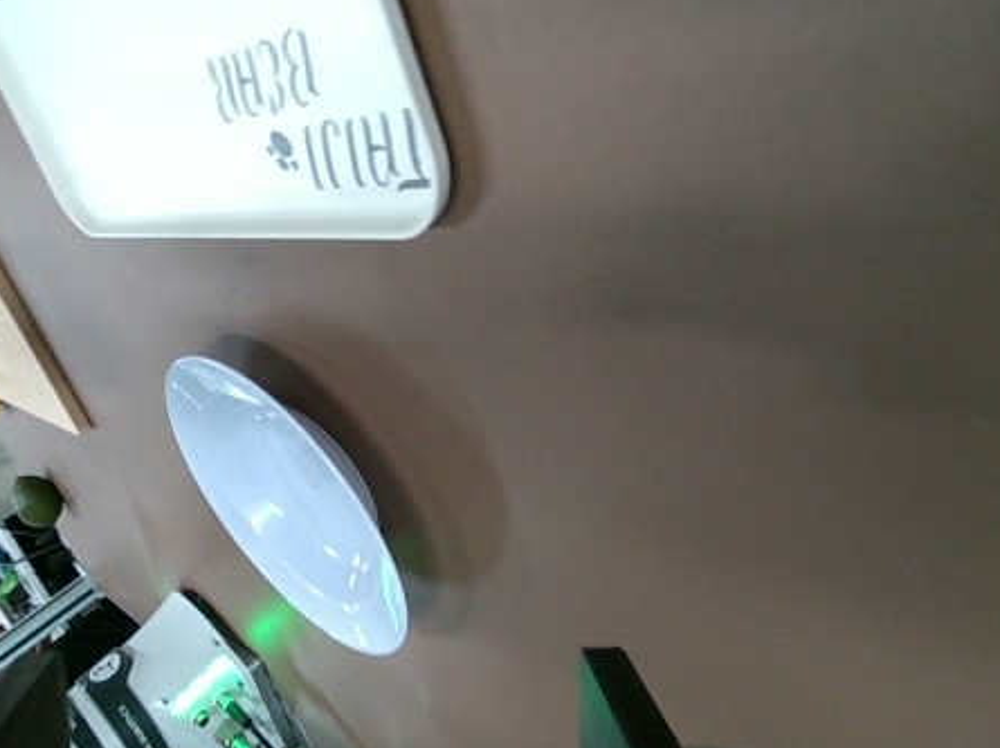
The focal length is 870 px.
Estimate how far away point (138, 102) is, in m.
0.46
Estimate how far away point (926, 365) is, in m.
0.23
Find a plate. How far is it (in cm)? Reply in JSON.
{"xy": [291, 497], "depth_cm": 57.4}
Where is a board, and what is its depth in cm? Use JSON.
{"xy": [25, 380], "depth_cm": 98.1}
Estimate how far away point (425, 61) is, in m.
0.30
